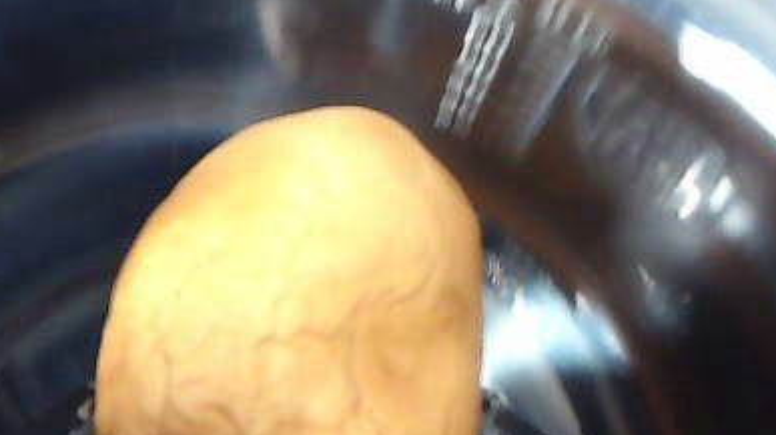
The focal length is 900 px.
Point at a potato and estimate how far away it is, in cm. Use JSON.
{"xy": [287, 407], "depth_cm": 9.4}
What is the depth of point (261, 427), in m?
0.09
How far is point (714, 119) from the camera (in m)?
0.13
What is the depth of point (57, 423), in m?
0.11
